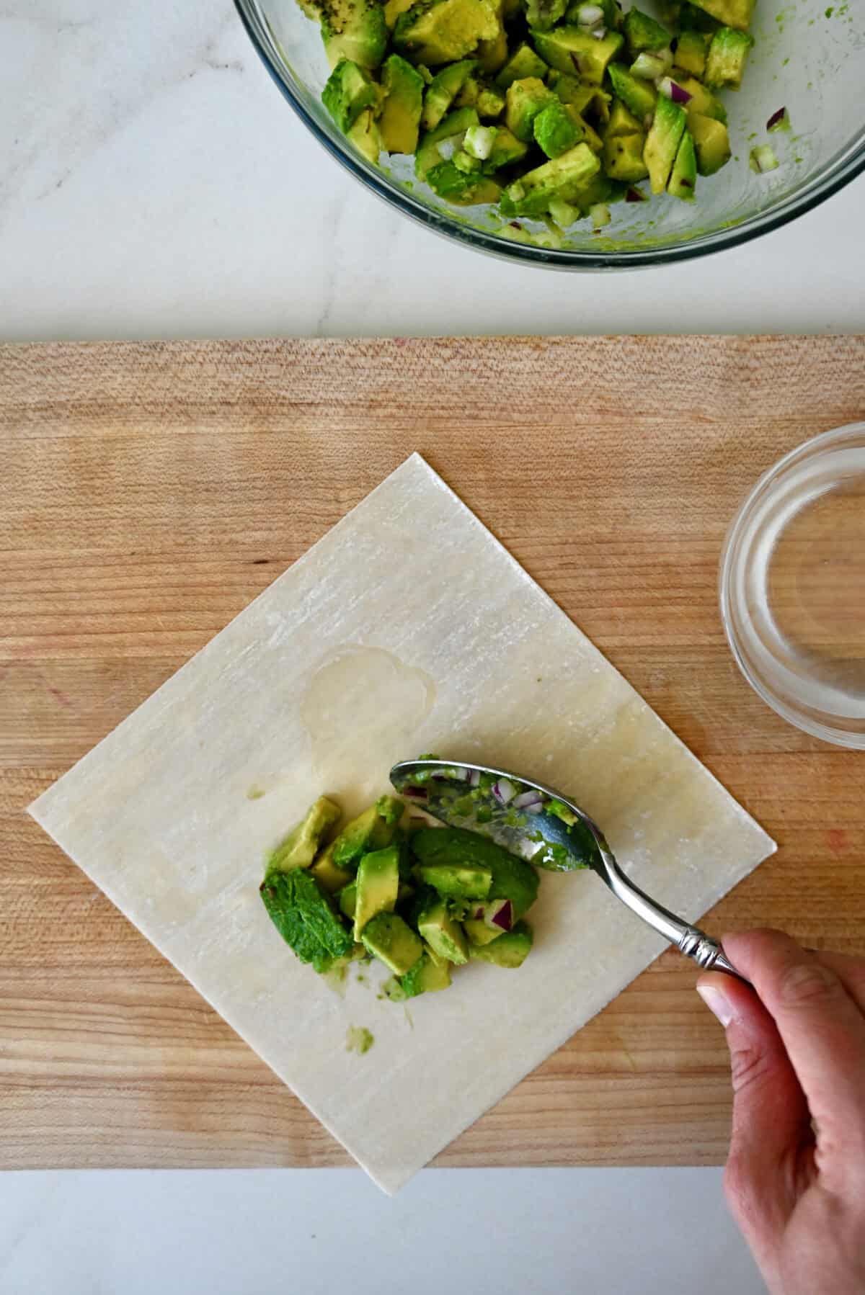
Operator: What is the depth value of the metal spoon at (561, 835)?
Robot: Approx. 44.2 cm
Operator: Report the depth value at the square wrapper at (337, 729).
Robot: Approx. 45.8 cm
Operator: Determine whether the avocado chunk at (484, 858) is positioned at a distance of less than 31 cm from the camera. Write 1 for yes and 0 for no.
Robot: 0
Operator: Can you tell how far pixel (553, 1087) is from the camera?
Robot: Approx. 45.3 cm
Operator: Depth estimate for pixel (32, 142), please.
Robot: Approx. 46.8 cm
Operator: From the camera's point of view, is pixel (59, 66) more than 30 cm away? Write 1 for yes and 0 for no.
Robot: 1
